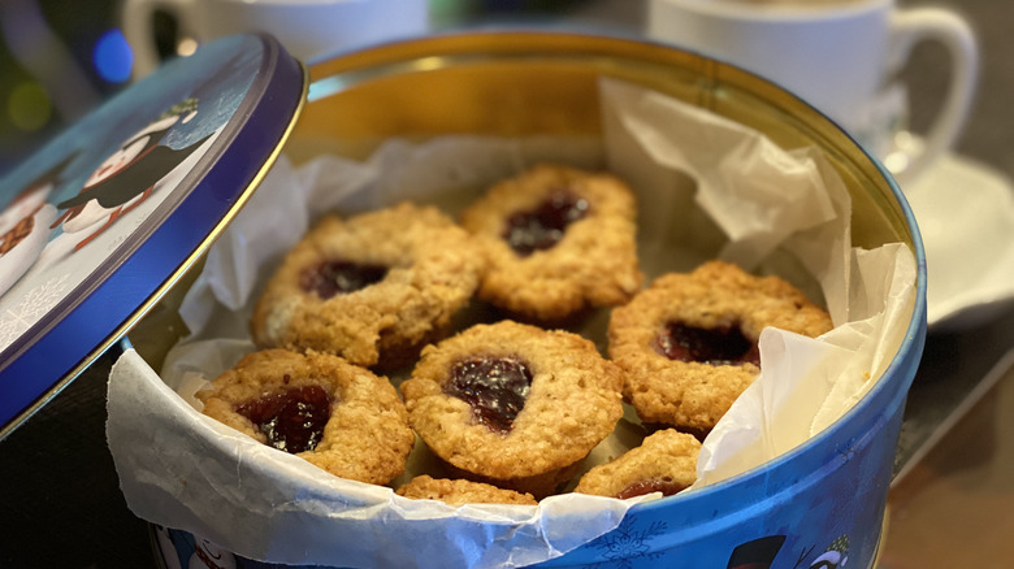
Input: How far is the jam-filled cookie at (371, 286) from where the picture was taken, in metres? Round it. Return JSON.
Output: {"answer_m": 0.40}
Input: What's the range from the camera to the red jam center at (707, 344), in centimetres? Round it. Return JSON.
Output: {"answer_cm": 38}
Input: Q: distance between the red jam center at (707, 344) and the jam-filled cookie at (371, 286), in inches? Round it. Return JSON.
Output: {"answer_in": 4}
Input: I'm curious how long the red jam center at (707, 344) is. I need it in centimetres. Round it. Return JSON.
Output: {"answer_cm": 3}
